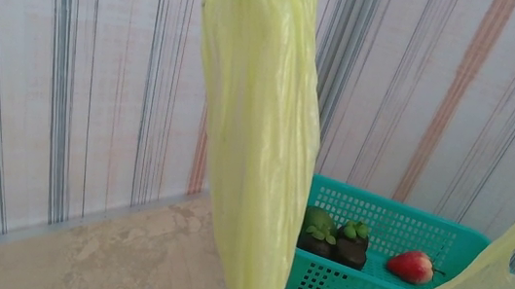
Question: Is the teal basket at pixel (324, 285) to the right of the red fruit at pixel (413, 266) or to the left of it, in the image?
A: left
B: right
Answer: A

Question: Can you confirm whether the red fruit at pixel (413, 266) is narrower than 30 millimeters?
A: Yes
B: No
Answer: B

